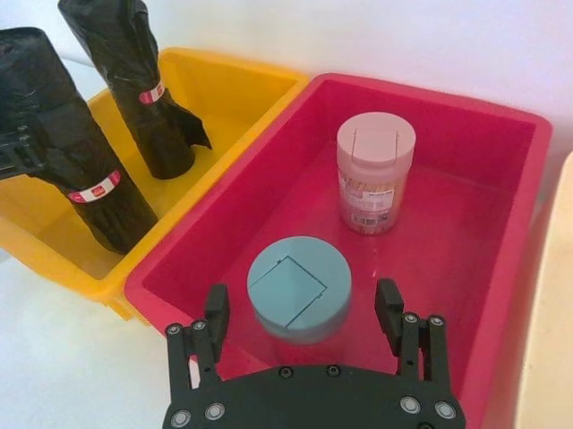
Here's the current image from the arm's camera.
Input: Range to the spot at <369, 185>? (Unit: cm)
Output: 22.7 centimetres
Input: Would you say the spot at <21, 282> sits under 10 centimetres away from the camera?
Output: No
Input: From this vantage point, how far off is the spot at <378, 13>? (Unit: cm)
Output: 26.0 centimetres
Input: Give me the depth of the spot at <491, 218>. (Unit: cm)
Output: 26.8 centimetres
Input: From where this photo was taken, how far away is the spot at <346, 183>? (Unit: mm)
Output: 240 millimetres
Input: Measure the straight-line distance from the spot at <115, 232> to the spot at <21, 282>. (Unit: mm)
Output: 100 millimetres
